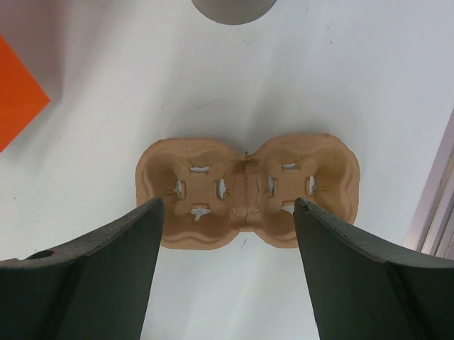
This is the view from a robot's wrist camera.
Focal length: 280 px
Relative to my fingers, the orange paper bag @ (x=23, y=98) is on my left.
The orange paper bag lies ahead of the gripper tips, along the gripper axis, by 124 mm.
